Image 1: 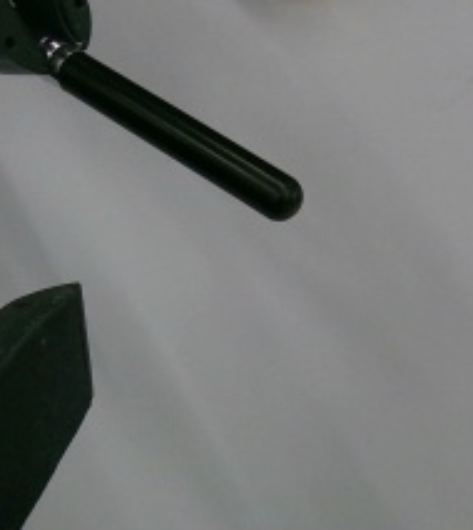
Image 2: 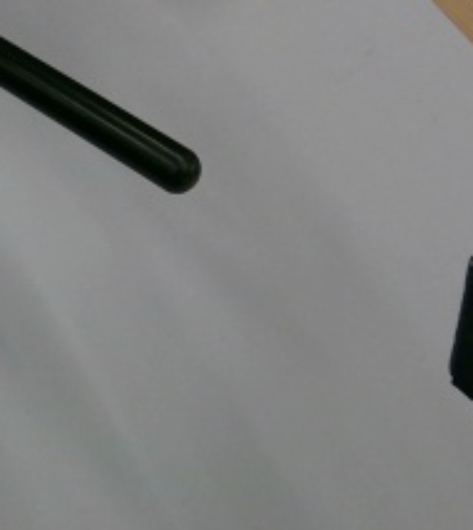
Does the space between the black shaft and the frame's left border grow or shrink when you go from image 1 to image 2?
shrink
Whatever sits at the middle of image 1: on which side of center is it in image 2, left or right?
left
